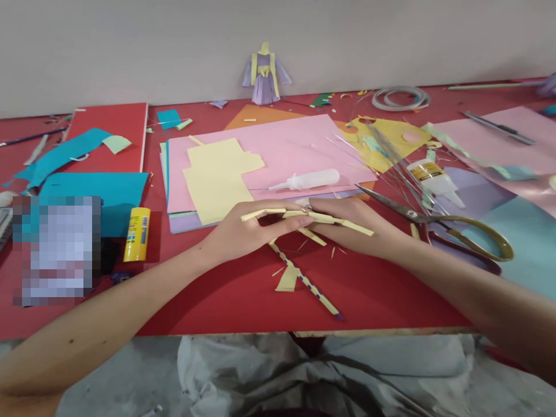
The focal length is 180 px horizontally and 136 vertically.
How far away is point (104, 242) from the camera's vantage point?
22.0 cm

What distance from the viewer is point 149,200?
0.867 ft

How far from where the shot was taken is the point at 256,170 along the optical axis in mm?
299

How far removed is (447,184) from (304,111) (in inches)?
11.74

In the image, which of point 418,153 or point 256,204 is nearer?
point 256,204

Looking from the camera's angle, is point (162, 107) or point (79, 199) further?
point (162, 107)

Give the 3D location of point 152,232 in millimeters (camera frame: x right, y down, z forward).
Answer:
(-185, 47, 240)

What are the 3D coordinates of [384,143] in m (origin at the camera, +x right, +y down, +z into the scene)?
(0.182, -0.151, 0.359)

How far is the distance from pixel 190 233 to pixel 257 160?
193mm

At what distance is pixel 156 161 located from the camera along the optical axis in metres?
0.297

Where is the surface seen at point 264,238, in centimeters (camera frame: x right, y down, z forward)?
(-1.5, 4.0, 18.2)

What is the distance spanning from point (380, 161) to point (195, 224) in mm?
330

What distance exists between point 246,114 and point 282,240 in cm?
34.6

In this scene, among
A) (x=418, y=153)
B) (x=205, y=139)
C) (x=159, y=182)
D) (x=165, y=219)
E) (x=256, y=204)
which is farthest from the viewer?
(x=418, y=153)

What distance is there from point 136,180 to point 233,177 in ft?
0.551

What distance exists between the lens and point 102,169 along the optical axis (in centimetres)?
26.4

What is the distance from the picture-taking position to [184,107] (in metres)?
0.368

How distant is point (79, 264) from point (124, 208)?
114 millimetres

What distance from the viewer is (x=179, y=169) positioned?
0.290m

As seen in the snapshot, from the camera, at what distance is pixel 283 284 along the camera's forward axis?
8.91 inches

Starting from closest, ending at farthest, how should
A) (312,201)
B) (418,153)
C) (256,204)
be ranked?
(256,204) < (312,201) < (418,153)

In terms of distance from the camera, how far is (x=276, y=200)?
0.644 ft

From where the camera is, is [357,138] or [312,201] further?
[357,138]
